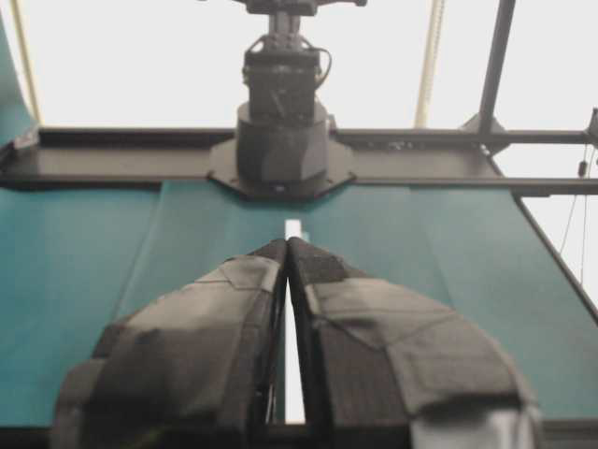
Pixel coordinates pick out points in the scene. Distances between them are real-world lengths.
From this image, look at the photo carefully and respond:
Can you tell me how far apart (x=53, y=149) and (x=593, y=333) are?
0.760 m

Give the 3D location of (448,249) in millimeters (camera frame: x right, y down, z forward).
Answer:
(170, 30, 631)

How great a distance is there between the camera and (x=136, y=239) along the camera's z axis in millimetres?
656

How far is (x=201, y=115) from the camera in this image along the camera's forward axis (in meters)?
1.486

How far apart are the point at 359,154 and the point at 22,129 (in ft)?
1.649

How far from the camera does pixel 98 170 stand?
0.828 metres

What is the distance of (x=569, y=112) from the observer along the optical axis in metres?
1.494

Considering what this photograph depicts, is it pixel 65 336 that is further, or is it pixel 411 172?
pixel 411 172

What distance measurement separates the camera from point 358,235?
65.2 cm

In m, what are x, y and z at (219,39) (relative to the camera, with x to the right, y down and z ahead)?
(-0.162, -0.423, 1.391)

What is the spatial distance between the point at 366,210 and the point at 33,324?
379 mm

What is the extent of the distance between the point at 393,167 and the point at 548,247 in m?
0.261

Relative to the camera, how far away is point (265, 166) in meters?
0.718

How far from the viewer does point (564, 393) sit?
447 mm

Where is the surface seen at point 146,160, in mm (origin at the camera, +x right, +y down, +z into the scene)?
(-205, -87, 857)

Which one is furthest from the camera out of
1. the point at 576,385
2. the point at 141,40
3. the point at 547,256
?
the point at 141,40

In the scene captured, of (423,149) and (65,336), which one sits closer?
(65,336)

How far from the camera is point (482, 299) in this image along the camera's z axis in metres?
0.552

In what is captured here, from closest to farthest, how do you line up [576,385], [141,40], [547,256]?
[576,385] < [547,256] < [141,40]

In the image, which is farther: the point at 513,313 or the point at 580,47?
the point at 580,47

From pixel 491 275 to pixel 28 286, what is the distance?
1.491 feet

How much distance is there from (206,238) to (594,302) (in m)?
0.392

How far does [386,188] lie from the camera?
0.755m
